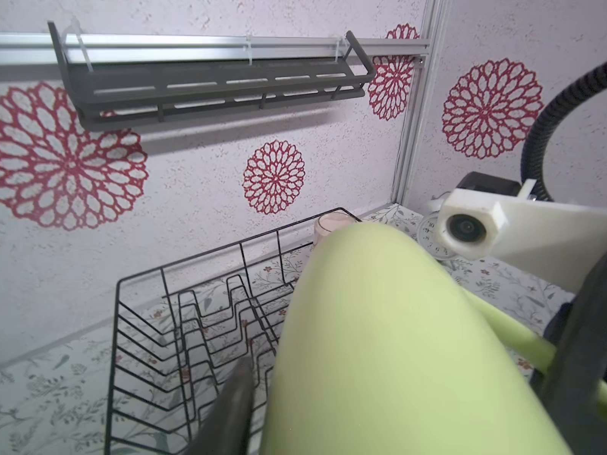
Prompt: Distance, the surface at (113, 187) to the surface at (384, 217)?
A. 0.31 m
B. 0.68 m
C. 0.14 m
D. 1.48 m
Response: B. 0.68 m

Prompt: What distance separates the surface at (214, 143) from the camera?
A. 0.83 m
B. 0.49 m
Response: B. 0.49 m

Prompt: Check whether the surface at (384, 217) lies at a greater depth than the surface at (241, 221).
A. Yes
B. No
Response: A. Yes

